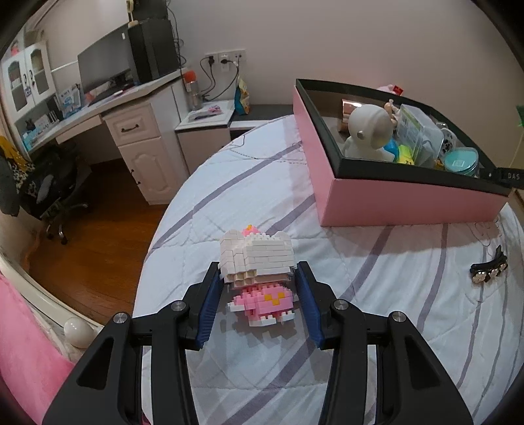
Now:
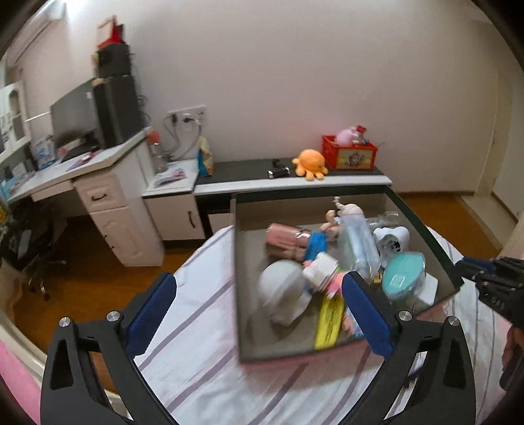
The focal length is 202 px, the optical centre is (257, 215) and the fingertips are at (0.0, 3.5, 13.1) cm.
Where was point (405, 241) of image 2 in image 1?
[456, 143]
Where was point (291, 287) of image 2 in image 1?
[383, 119]
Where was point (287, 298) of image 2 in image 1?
[378, 134]
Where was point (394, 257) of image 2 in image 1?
[450, 151]
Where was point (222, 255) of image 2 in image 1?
[284, 128]
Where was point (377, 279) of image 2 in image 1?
[439, 163]
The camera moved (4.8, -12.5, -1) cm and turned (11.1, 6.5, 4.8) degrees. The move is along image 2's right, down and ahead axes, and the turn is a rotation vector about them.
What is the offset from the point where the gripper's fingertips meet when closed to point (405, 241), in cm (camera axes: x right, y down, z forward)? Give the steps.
Same point in image 1: (456, 143)
Lens distortion: too large to triangulate
Estimated depth ≈ 21.5 cm
Right of the camera ≈ 19.8 cm
Down from the camera ≈ 3.5 cm
Offset = (right, down, depth) - fingertips = (19.8, 3.5, 21.5) - (0.0, 3.5, 13.1) = (19.8, 0.0, 8.4) cm
Between the fingers? no
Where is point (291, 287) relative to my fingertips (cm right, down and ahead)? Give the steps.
Same point in image 1: (383, 119)
Lens distortion: too large to triangulate
Estimated depth ≈ 17.2 cm
Right of the camera ≈ 3.1 cm
Down from the camera ≈ 6.5 cm
Offset = (right, down, depth) - fingertips = (3.1, 6.5, 17.2) - (0.0, 3.5, 13.1) = (3.1, 3.0, 4.1) cm
Between the fingers? no
